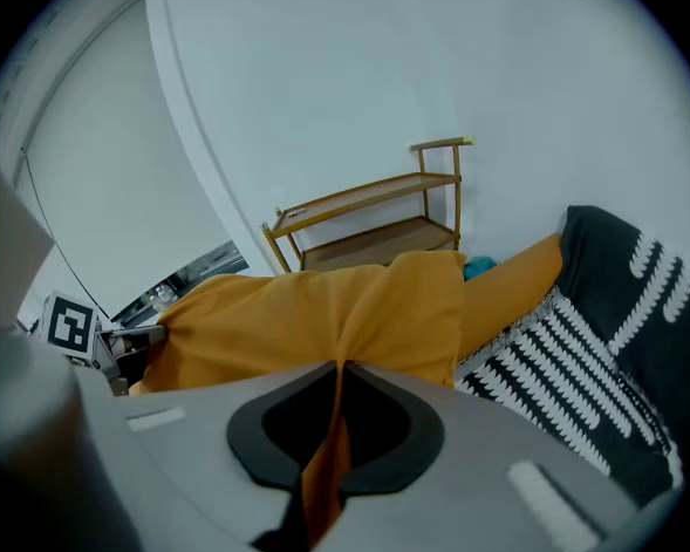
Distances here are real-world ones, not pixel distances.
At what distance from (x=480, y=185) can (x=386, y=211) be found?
17.05 inches

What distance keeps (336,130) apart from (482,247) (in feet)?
2.66

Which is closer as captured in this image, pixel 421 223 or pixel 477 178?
pixel 477 178

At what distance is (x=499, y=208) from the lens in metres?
0.54

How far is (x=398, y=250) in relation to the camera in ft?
2.19

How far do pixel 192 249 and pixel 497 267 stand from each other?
4.298 ft

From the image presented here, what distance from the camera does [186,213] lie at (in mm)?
720

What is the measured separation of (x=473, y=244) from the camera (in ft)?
2.43

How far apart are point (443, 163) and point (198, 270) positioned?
1.69m

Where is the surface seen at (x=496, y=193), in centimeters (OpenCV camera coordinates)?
(57.8, -32.0, 52.6)

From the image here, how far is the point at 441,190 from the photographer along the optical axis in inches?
27.89

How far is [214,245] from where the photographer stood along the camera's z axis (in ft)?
2.81

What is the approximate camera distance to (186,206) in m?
0.70

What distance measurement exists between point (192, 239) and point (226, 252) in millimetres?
328

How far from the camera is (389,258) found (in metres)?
0.64

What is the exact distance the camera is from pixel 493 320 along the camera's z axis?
10.94 inches

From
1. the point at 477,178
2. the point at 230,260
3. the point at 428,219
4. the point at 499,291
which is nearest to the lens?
the point at 499,291

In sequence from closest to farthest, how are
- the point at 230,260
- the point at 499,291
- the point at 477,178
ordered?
the point at 499,291 → the point at 477,178 → the point at 230,260

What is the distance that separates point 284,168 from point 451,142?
0.62 meters

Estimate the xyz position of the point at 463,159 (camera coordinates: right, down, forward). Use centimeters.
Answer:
(50.0, -49.6, 59.6)

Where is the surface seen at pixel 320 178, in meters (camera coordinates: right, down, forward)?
(-0.103, -0.409, 0.692)

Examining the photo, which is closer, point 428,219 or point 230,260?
point 428,219

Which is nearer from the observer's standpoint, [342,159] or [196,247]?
[342,159]
